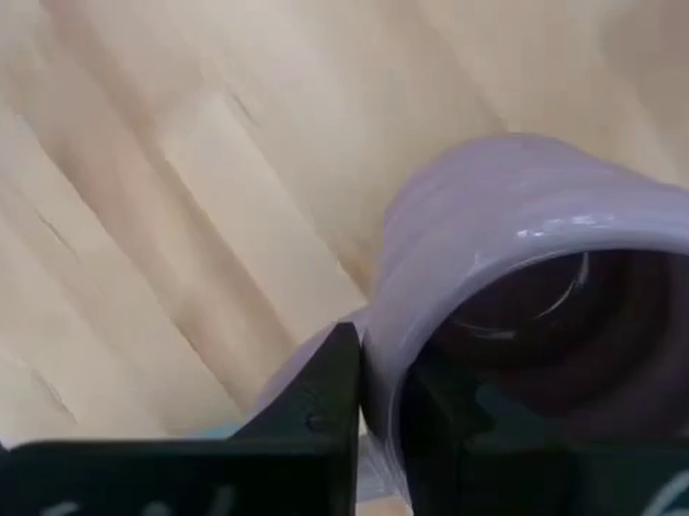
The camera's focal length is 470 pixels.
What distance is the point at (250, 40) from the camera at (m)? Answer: 0.21 m
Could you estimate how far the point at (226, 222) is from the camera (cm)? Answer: 23 cm
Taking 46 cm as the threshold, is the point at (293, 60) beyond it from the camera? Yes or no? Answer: no
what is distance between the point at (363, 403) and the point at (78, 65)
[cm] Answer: 22 cm
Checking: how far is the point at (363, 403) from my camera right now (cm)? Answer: 9 cm
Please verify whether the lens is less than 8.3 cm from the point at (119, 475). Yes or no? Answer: yes
